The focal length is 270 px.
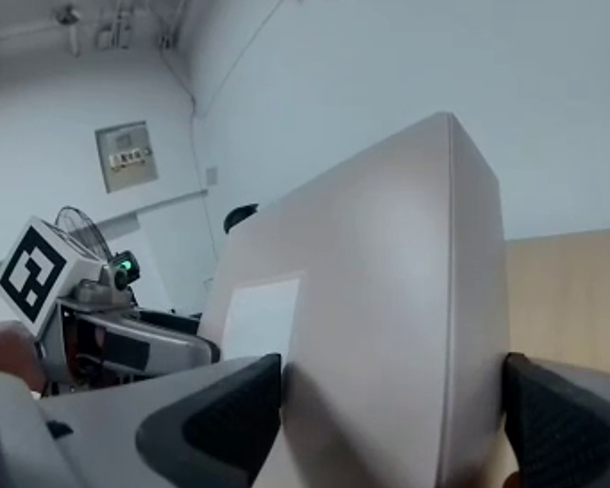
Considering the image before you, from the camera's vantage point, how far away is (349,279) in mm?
95

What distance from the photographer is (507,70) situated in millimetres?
525

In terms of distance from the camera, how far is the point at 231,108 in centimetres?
185.5

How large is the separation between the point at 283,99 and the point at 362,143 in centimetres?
59.1

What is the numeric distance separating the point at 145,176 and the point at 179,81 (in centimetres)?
95.4

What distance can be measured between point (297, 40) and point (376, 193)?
4.650 ft

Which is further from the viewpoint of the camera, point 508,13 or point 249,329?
point 508,13

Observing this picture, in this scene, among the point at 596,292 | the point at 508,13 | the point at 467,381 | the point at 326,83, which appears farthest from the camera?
the point at 326,83

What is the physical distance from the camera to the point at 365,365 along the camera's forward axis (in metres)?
0.07

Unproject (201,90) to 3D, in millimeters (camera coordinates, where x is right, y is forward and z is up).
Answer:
(-965, 2213, 1287)

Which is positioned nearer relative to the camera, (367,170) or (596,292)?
(367,170)

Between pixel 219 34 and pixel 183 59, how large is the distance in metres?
0.89

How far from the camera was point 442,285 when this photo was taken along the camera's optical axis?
0.06m

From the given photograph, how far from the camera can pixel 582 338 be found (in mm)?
237

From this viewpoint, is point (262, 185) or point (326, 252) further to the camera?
point (262, 185)

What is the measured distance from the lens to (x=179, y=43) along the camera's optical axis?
89.81 inches

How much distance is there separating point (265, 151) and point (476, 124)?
1.27 m

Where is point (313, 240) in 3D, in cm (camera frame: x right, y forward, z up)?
(0.4, 11.8, 0.1)

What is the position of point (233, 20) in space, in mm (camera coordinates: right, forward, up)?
(-577, 1540, 1446)

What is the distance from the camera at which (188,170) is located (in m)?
2.46

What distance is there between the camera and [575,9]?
1.010 ft

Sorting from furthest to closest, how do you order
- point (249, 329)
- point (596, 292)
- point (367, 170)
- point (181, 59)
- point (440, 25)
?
point (181, 59) > point (440, 25) > point (596, 292) > point (249, 329) > point (367, 170)

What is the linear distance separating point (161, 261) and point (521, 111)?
2.61 meters
